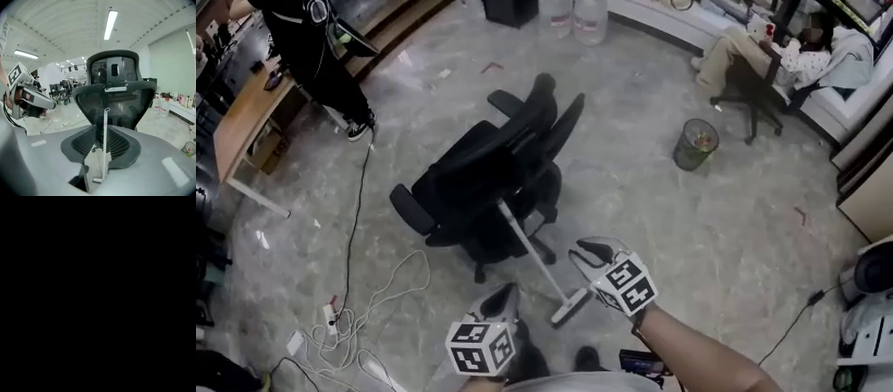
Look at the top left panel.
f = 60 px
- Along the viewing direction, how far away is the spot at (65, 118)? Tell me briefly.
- From the lens, the spot at (65, 118) is about 1937 millimeters away.
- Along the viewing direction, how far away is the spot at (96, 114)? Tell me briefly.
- From the lens, the spot at (96, 114) is about 413 millimeters away.
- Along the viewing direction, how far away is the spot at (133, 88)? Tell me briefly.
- From the lens, the spot at (133, 88) is about 236 millimeters away.
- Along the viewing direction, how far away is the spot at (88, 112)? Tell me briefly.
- From the lens, the spot at (88, 112) is about 405 millimeters away.
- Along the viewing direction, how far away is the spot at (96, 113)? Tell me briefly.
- From the lens, the spot at (96, 113) is about 409 millimeters away.
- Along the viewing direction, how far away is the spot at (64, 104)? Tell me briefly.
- From the lens, the spot at (64, 104) is about 3344 millimeters away.
